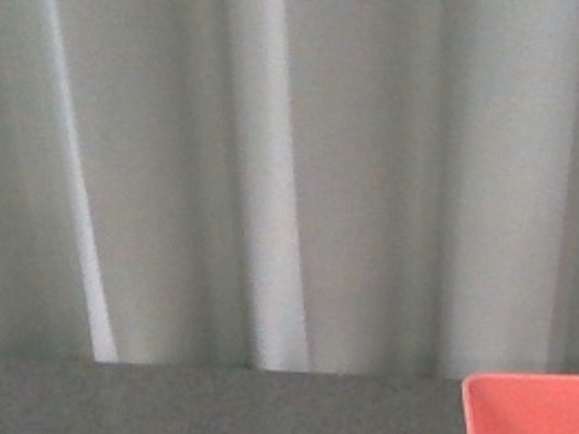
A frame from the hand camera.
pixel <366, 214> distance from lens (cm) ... 67.1
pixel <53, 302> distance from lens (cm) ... 75.8
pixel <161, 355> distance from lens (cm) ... 74.2
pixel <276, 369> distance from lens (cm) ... 72.3
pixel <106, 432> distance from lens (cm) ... 64.4
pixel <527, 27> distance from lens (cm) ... 59.3
